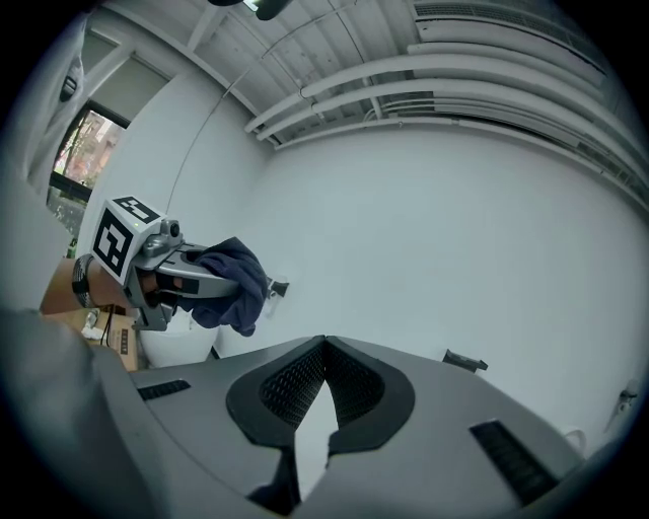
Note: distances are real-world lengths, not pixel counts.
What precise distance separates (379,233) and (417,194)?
1.051ft

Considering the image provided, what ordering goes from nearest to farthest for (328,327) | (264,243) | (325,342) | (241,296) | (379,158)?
1. (325,342)
2. (241,296)
3. (328,327)
4. (379,158)
5. (264,243)

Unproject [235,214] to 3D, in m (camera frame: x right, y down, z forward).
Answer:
(-1.056, -0.546, 1.586)

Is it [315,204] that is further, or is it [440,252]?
[315,204]

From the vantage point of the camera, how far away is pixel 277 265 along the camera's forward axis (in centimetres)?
109.2

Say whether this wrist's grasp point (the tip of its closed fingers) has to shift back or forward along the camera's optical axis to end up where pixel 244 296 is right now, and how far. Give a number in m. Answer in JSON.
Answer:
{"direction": "forward", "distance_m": 0.046}

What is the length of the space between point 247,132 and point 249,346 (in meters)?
2.231

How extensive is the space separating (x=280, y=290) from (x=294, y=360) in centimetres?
94.7

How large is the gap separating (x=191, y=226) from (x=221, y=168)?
69.7 cm

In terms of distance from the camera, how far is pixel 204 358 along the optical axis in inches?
37.93

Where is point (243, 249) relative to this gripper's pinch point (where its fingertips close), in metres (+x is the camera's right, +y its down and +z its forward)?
(-0.084, -0.066, 0.050)

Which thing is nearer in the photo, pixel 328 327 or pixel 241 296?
pixel 241 296

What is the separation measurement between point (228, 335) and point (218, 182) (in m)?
1.548

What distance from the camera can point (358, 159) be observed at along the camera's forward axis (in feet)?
3.337

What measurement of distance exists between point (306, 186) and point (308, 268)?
0.717 meters

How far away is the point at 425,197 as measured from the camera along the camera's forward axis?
719 millimetres

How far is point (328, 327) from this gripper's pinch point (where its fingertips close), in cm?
74.4

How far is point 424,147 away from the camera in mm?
785

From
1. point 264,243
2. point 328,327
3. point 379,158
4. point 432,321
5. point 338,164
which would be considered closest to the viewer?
point 432,321

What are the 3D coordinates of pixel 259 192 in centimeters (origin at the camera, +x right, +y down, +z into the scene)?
(-77.2, -79.2, 157.8)

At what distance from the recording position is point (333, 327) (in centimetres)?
77.2

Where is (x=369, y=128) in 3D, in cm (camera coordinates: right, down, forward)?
(37.8, -117.4, 107.1)

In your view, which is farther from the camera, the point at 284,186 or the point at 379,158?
the point at 284,186

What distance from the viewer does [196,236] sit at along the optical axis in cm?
127.8

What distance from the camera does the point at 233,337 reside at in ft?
3.746

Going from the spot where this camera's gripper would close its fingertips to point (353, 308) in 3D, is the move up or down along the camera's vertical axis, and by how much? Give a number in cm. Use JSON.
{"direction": "down", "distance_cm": 18.8}

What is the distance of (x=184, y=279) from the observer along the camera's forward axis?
0.119 metres
